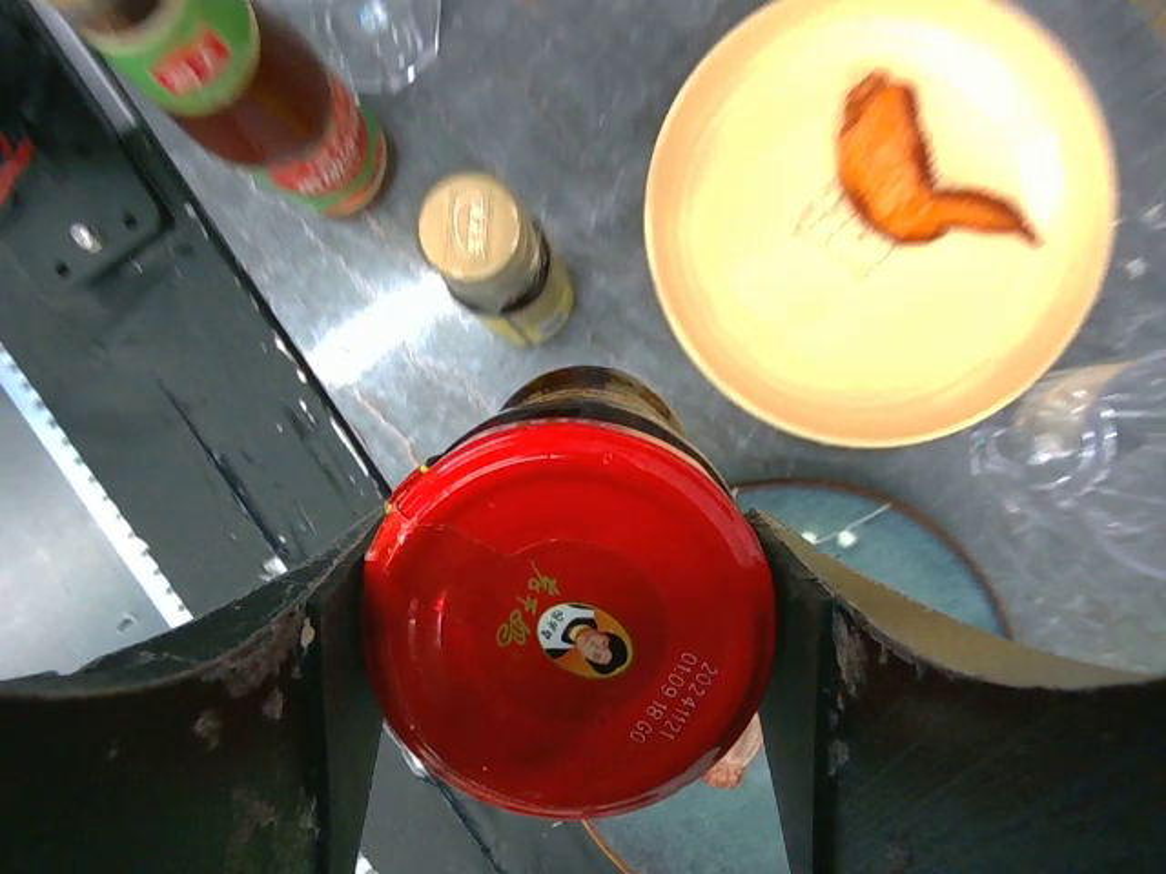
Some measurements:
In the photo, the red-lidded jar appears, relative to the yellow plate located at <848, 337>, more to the left.
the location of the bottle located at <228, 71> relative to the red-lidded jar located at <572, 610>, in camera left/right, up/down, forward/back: 10.1 cm to the left, 13.3 cm up and 9.4 cm forward
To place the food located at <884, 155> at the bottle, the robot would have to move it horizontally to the left in the image.
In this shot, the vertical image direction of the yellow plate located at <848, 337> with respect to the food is down.
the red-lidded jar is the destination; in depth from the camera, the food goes closer
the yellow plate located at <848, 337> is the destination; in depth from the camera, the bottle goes farther
